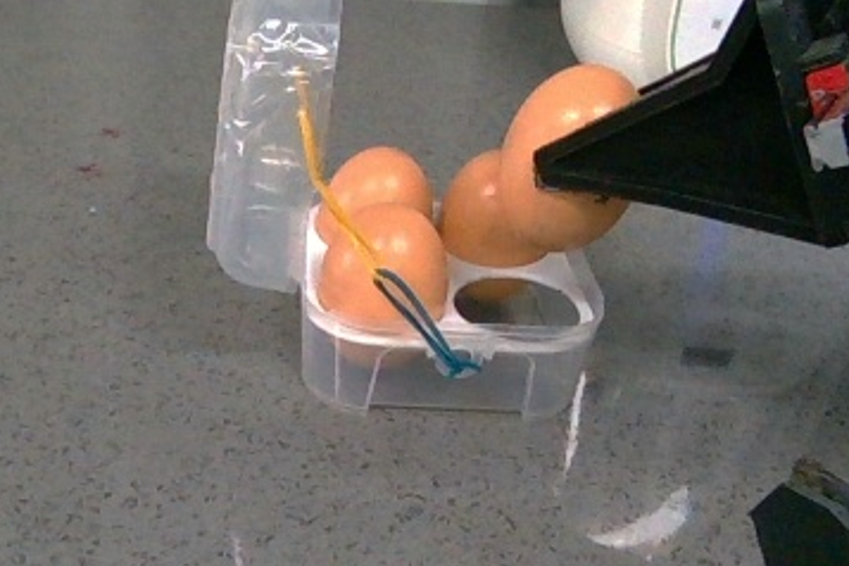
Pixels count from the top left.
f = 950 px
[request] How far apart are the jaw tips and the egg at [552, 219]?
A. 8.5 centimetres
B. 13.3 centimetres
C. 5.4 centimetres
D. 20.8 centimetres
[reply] D. 20.8 centimetres
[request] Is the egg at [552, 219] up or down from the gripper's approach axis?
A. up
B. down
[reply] B. down
